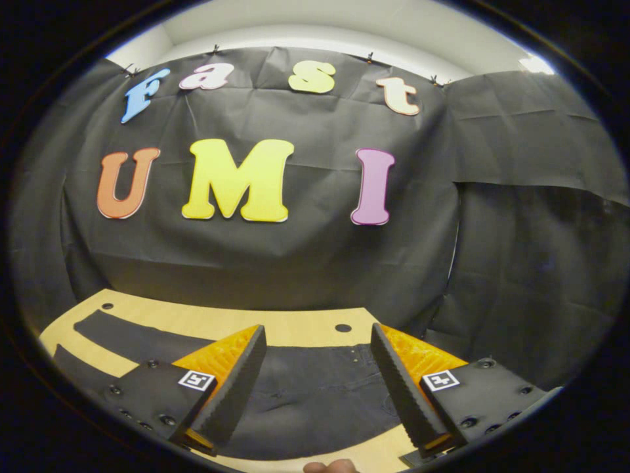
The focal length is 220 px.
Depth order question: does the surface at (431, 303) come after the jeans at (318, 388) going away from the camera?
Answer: Yes
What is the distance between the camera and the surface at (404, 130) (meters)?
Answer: 0.726
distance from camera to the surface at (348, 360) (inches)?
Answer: 16.9
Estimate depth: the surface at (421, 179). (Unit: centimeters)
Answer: 78.0
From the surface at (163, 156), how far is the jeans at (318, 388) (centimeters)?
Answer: 89.7
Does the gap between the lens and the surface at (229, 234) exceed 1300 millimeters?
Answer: No
